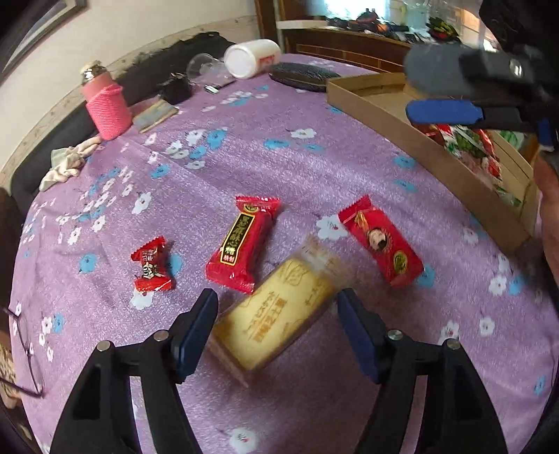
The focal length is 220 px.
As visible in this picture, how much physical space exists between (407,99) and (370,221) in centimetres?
32.3

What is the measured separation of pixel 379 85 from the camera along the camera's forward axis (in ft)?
0.88

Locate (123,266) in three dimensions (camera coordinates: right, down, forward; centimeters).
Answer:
(-13.2, 2.7, 14.8)

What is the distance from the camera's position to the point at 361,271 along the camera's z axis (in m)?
0.13

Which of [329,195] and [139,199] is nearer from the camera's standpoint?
[329,195]

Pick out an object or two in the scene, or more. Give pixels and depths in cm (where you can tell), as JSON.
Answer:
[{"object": "crumpled cloth", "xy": [68, 162]}, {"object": "yellow wrapped cake snack", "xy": [280, 311], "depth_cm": 11.2}, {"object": "dark glasses case", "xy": [302, 75]}, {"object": "red packet", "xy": [381, 241], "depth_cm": 12.2}, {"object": "pink knit-covered bottle", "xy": [105, 101]}, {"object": "small red candy", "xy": [152, 265], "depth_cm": 12.9}]

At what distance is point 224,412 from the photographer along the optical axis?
0.09m

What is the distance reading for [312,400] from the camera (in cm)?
9.1

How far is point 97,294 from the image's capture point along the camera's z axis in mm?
132

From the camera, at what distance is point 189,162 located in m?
0.20

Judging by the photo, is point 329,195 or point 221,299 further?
point 329,195

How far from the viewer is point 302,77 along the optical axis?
0.28m

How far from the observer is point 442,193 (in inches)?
6.20

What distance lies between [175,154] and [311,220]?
0.574ft

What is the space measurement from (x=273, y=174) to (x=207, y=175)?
0.208 ft

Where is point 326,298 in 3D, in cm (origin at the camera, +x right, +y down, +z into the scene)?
(2.8, 3.6, 11.7)

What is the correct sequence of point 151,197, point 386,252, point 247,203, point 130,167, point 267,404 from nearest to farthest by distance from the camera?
point 267,404 → point 386,252 → point 247,203 → point 151,197 → point 130,167
